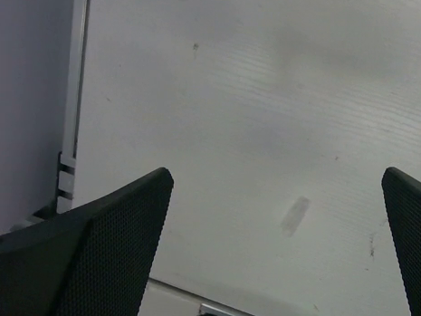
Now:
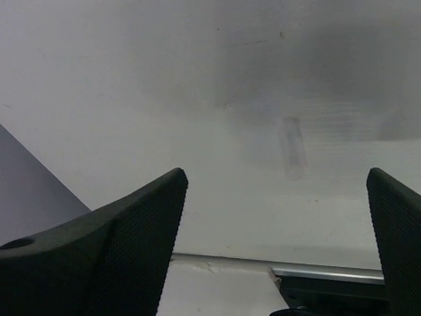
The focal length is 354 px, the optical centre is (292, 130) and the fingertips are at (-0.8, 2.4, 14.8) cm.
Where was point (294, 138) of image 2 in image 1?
[297, 210]
